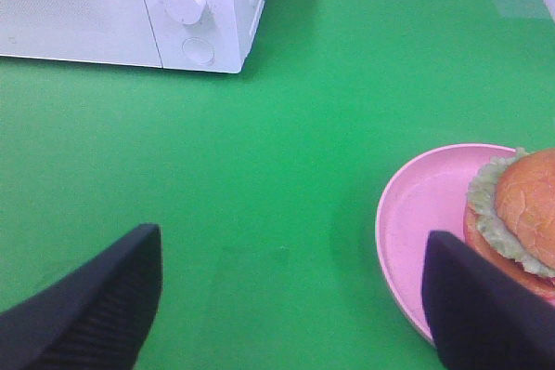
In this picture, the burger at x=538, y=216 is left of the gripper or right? Right.
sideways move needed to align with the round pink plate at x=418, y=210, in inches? Right by 4.5 inches.
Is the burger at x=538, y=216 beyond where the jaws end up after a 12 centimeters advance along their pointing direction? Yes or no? Yes.
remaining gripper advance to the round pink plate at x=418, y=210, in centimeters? 26.6 centimeters.
